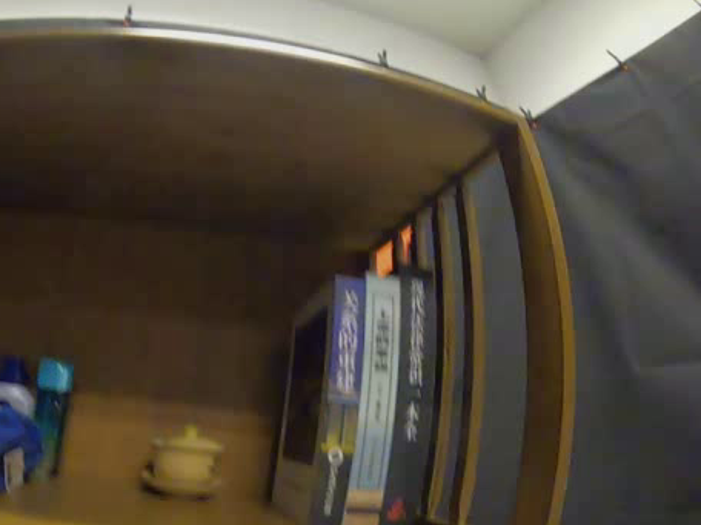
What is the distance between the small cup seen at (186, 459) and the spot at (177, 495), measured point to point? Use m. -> Approximately 0.047 m.
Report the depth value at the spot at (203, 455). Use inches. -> The depth is 19.6 in.
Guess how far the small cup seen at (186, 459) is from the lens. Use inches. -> 19.1 in from the camera.
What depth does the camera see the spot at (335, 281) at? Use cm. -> About 48.7 cm.
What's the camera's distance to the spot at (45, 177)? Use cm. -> I'd say 53.8 cm.
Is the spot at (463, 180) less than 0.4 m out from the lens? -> no
